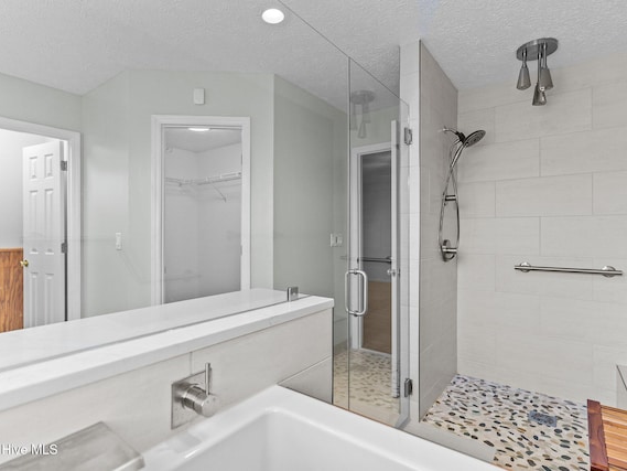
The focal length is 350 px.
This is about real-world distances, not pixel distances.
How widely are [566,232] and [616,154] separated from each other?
556mm

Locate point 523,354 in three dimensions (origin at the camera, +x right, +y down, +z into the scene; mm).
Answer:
(1535, 868, 2569)

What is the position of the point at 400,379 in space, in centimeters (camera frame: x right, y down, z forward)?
(50, 84, 204)

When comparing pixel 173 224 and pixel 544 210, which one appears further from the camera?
pixel 544 210

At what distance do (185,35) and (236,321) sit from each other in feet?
2.88

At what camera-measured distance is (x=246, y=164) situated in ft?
3.87

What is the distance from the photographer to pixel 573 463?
174 cm

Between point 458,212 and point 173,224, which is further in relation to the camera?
point 458,212

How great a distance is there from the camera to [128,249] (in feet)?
2.88

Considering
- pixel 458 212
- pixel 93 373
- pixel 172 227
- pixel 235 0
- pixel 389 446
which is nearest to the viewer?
pixel 93 373

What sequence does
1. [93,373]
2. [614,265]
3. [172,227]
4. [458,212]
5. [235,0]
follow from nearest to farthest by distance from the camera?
[93,373], [172,227], [235,0], [614,265], [458,212]

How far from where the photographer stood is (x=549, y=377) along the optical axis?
2480mm

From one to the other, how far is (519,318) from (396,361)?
1200 millimetres

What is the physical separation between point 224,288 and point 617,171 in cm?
257

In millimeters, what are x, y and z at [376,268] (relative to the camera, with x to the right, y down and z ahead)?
(331, 174, 1849)

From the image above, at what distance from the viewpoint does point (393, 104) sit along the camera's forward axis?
200 centimetres

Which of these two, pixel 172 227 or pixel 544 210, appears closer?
pixel 172 227

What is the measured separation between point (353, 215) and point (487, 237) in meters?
1.55

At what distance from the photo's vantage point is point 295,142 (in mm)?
1426

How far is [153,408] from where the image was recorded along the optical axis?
74cm

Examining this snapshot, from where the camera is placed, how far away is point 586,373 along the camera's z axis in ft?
7.75

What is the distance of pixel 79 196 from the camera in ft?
2.58

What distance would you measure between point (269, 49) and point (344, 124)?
0.50m
